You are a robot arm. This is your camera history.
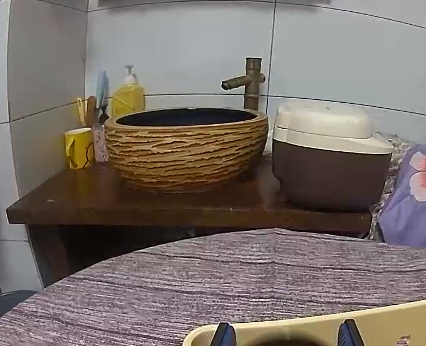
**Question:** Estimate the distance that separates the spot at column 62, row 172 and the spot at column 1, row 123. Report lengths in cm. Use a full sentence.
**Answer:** The 3D distance between the spot at column 62, row 172 and the spot at column 1, row 123 comes to 26.2 cm.

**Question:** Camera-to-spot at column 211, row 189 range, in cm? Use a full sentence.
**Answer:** The spot at column 211, row 189 appears at a camera distance of 72.4 cm.

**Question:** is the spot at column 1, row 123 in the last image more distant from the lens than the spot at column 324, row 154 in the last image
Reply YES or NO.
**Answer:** YES

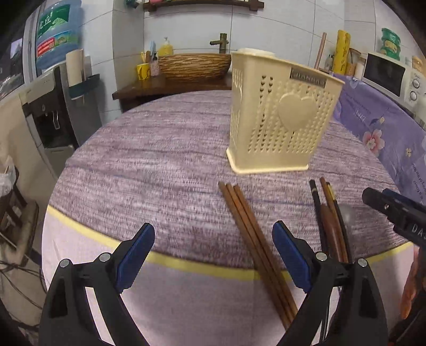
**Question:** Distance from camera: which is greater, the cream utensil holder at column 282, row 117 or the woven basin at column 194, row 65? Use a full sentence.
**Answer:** Of the cream utensil holder at column 282, row 117 and the woven basin at column 194, row 65, the one farther from the camera is the woven basin.

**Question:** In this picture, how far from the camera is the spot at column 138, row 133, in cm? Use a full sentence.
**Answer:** The camera is separated from the spot at column 138, row 133 by 29.6 cm.

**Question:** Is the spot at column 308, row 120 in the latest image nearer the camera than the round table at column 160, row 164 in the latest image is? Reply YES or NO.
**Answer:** YES

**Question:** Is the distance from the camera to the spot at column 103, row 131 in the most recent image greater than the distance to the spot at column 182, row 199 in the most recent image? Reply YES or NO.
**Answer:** YES

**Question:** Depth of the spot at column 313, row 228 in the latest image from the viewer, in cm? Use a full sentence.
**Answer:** From the lens, the spot at column 313, row 228 in the latest image is about 16.3 cm away.

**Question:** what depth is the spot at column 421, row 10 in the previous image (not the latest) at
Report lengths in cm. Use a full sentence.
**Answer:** From where the picture was taken, the spot at column 421, row 10 in the previous image (not the latest) is about 89.1 cm away.

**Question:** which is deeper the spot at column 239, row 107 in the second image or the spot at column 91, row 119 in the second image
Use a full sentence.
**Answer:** From the camera's viewpoint, the farther of the spot at column 239, row 107 in the second image and the spot at column 91, row 119 in the second image is the spot at column 91, row 119 in the second image.

